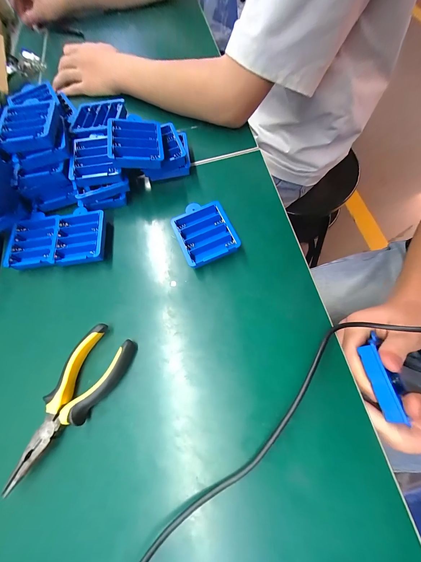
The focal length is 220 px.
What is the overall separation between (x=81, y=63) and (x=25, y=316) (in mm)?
425

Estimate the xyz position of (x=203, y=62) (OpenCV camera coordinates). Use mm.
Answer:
(-9, -291, 293)

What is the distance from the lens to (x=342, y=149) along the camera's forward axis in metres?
0.451

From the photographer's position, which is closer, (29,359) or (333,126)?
(29,359)

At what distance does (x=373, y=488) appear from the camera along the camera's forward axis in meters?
0.180

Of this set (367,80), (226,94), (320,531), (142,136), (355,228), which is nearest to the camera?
(320,531)

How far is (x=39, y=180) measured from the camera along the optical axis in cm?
27.7

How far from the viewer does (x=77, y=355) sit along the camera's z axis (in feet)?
0.730

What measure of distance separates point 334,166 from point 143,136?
0.437 metres

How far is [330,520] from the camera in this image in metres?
0.176

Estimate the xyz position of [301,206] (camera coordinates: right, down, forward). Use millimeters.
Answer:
(245, -199, 590)

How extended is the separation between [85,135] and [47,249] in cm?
15.8

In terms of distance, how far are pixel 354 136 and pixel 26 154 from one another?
550mm

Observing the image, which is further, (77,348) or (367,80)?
(367,80)

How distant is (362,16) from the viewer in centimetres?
26.7

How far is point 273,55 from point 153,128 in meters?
0.161

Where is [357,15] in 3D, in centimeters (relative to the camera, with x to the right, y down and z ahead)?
(17.3, -31.3, 25.9)

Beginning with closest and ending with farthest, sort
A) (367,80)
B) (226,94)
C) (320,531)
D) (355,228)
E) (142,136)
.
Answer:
1. (320,531)
2. (142,136)
3. (226,94)
4. (367,80)
5. (355,228)

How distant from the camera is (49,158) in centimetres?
26.9

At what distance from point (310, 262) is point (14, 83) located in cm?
88.3

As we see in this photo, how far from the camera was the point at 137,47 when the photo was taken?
565mm

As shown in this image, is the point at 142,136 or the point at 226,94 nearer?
the point at 142,136

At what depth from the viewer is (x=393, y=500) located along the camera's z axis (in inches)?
6.89
